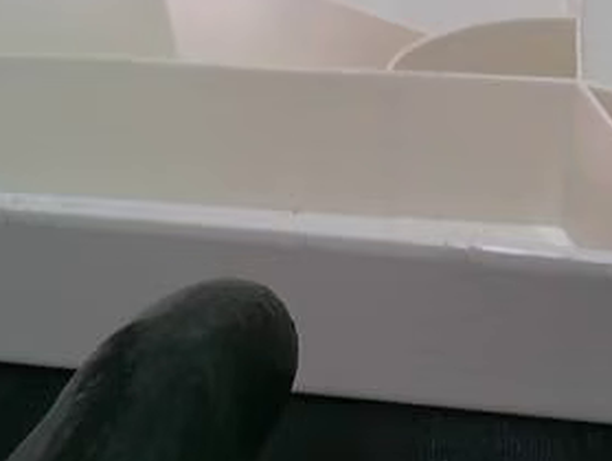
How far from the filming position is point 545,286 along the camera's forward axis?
0.118 metres

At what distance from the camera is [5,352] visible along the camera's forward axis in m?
0.155

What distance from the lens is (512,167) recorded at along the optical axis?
14.8 centimetres

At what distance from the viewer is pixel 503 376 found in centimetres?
13.5

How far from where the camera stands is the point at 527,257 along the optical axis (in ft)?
0.380

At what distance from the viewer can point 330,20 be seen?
0.173m

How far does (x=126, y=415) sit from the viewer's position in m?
0.070

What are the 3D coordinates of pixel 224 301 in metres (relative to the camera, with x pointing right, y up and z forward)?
(-0.008, -0.007, 0.092)

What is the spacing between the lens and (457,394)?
0.458 feet

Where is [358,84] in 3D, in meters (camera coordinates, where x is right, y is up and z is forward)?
(0.009, 0.025, 0.149)

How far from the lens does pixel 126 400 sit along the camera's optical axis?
71mm

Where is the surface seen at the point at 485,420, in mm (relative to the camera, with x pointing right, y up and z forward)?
(29, -31, 142)
